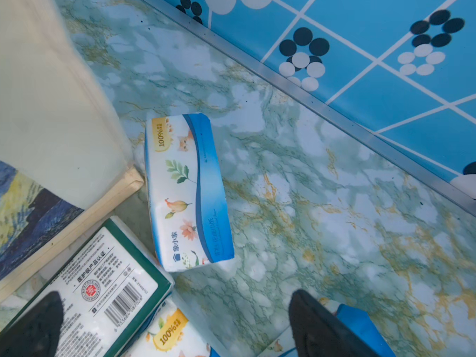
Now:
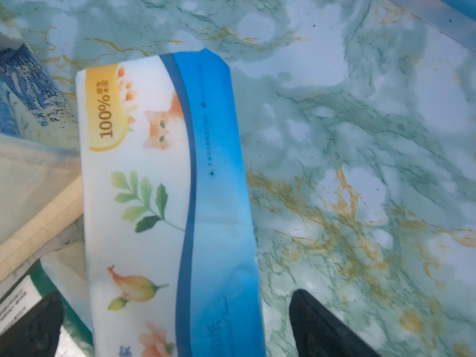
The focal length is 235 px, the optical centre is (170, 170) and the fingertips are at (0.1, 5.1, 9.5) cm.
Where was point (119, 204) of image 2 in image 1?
[169, 172]
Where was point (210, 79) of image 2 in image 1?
[203, 125]
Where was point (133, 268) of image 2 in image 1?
[176, 198]
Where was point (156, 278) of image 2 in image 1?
[186, 201]
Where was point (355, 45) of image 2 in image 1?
[267, 112]
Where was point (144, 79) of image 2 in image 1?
[176, 124]
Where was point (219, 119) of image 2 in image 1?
[208, 140]
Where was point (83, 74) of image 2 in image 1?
[150, 121]
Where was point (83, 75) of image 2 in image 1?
[150, 121]
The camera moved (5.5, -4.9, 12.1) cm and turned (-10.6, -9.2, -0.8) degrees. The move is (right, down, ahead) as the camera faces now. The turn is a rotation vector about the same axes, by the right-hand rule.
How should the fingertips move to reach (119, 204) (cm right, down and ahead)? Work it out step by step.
Match in image 1: (169, 172)
Lens distortion: small
With the camera's turn undone = (169, 172) rotated by (10.6, 9.2, 0.8) degrees = (208, 128)
Shift in x = 208 − 119 = 89 px
Pixels from centre = 208 − 170 = 38 px
Depth = (focal length × move right − pixels from centre × move ahead) / shift = (235 × 5.5 − 38 × 12.1) / 89 = (1292.5 − 459.8) / 89 = 832.7 / 89 = 9.4 cm
Right of the camera = (x − centre x) × depth / focal length = (119 − 170) × 9.4 / 235 = -2.0 cm
Down from the camera = (y − centre y) × depth / focal length = (204 − 170) × 9.4 / 235 = 1.4 cm
From the fingertips = (right, down, depth) − fingertips = (-2.0, 1.4, 9.4) − (0.1, 5.1, 9.5) = (-2.1, -3.7, -0.1) cm
Is that point where the fingertips would close? no
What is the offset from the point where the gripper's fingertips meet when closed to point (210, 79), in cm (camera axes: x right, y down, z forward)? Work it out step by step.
Match in image 1: (203, 125)
Lens distortion: small
With the camera's turn undone = (203, 125) rotated by (10.6, 9.2, 0.8) degrees = (247, 76)
Shift in x = 247 − 210 = 37 px
Pixels from centre = 247 − 170 = 77 px
Depth = (focal length × move right − pixels from centre × move ahead) / shift = (235 × 5.5 − 77 × 12.1) / 37 = (1292.5 − 931.7) / 37 = 360.8 / 37 = 9.8 cm
Right of the camera ≈ 1.7 cm
Down from the camera ≈ -3.5 cm
From the fingertips = (right, down, depth) − fingertips = (1.7, -3.5, 9.8) − (0.1, 5.1, 9.5) = (1.6, -8.6, 0.3) cm
Is that point where the fingertips would close? no
